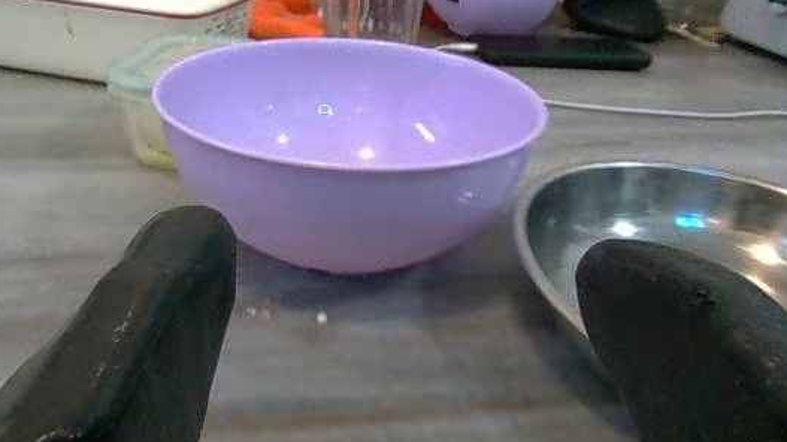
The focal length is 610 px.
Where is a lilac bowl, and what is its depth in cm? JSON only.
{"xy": [350, 144], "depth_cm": 27.1}
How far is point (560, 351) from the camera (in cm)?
19.8
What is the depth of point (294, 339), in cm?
19.4
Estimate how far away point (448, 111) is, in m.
0.263
